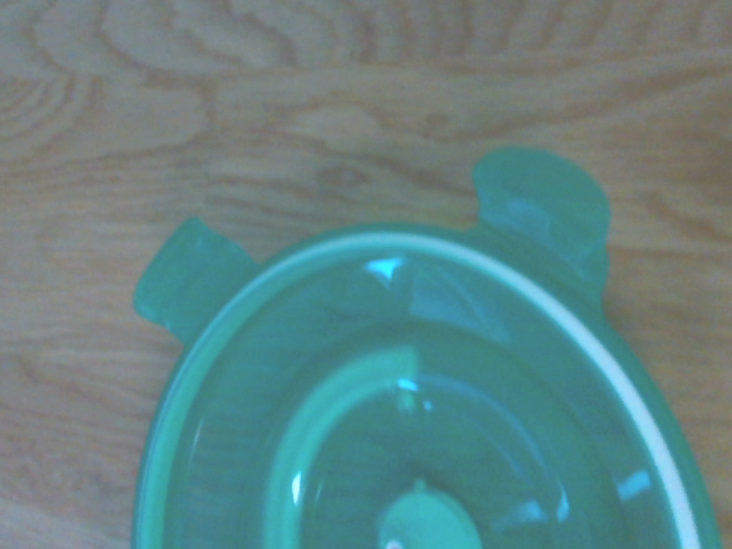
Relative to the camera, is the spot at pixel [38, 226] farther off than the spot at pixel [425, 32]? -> yes
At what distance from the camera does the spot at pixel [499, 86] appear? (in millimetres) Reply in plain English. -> The spot at pixel [499, 86] lies at roughly 238 millimetres from the camera.
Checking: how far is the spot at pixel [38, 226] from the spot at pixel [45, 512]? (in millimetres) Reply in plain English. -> From the spot at pixel [38, 226] to the spot at pixel [45, 512] it is 100 millimetres.
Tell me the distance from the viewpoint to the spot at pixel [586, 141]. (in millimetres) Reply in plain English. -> Looking through the camera, the spot at pixel [586, 141] is about 225 millimetres away.
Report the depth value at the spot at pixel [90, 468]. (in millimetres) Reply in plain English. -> From where the picture was taken, the spot at pixel [90, 468] is about 306 millimetres away.
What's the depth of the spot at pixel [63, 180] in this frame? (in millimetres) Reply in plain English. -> The range from the camera to the spot at pixel [63, 180] is 321 millimetres.
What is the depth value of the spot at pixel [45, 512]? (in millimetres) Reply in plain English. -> The spot at pixel [45, 512] has a depth from the camera of 316 millimetres.
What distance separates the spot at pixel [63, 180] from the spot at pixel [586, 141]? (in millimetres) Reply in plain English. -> The spot at pixel [63, 180] and the spot at pixel [586, 141] are 188 millimetres apart.
